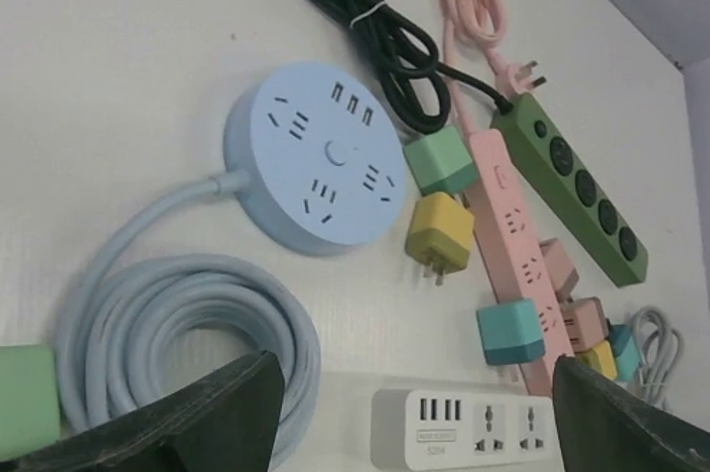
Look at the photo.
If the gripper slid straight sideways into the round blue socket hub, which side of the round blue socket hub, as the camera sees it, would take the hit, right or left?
Right
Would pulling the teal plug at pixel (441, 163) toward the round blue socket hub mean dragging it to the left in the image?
Yes
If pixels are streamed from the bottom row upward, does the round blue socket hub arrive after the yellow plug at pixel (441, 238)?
Yes
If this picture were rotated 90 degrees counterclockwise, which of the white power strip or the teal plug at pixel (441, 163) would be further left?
The teal plug
